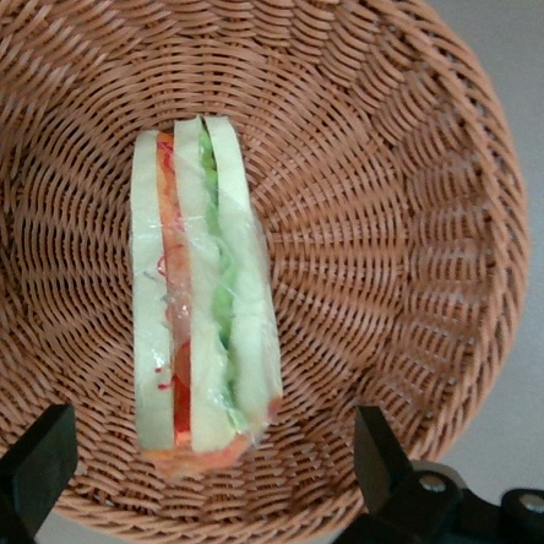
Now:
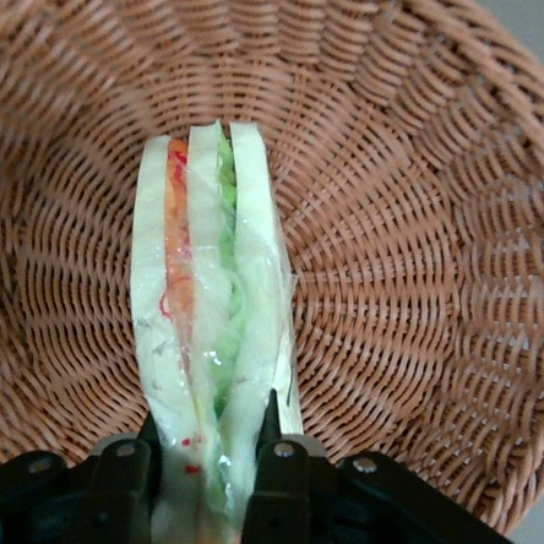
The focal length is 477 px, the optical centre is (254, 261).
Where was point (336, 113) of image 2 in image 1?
[304, 92]
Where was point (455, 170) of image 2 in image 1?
[406, 146]
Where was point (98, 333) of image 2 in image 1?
[88, 287]
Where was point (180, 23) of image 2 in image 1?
[166, 7]
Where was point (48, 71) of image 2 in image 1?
[46, 46]
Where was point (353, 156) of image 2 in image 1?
[318, 131]
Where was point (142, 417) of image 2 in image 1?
[127, 363]
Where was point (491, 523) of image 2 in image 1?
[424, 449]
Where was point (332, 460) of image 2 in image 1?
[295, 403]
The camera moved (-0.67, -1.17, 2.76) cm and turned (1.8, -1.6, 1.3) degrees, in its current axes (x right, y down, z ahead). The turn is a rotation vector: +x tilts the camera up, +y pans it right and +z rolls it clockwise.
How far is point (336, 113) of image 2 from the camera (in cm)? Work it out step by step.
Match in image 1: (304, 92)
Lens distortion: small
Without the rotation = (304, 92) rotated by (-1.8, 1.6, -1.3) degrees = (313, 107)
Shift in x = 313 - 336 = -23 px
Pixels from centre = 313 - 254 = 59 px
Depth = (focal length * move right - pixels from centre * move ahead) / shift = (477 * (-0.67) - 59 * 2.76) / (-23) = (-319.59 - 162.84) / (-23) = -482.43 / (-23) = 21.0 cm
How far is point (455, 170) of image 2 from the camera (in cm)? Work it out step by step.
Match in image 1: (406, 146)
Lens distortion: small
Without the rotation = (406, 146) rotated by (-1.8, 1.6, -1.3) degrees = (417, 157)
Shift in x = 417 - 455 = -38 px
Pixels from centre = 417 - 254 = 163 px
Depth = (focal length * move right - pixels from centre * move ahead) / shift = (477 * (-0.67) - 163 * 2.76) / (-38) = (-319.59 - 449.88) / (-38) = -769.47 / (-38) = 20.2 cm
